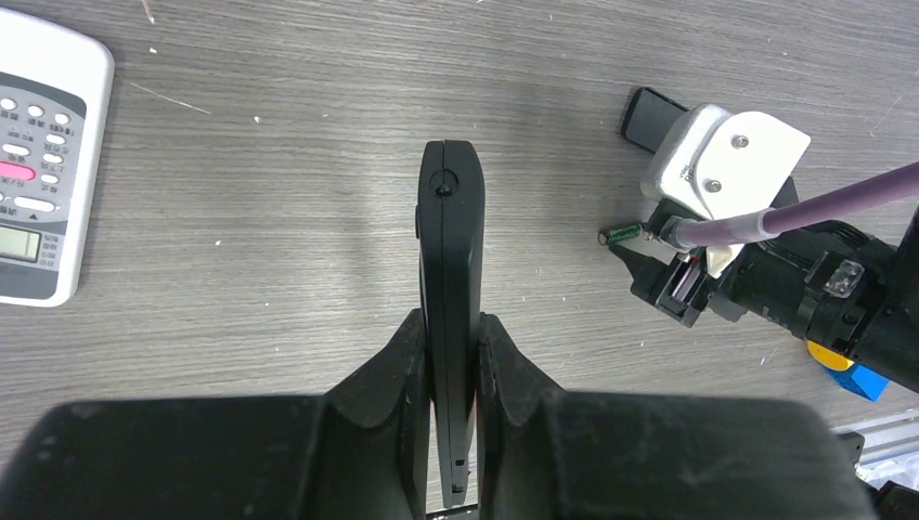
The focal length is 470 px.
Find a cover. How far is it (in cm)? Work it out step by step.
Location: (650, 117)
Opposite edges: (633, 144), (663, 95)
Span in pixels = sqrt((663 - 633)^2 + (144 - 95)^2) = 57 px
Actual span: about 4.2 cm
Depth = focal length * actual span / span in pixels = 470 * 4.2 / 57 = 34.6 cm
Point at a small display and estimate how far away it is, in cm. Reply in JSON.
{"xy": [17, 244], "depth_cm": 22.0}
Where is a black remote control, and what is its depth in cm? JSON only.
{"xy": [450, 249], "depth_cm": 8.6}
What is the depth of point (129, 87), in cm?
23.3
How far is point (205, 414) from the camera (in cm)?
3.3
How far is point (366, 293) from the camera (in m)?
0.303
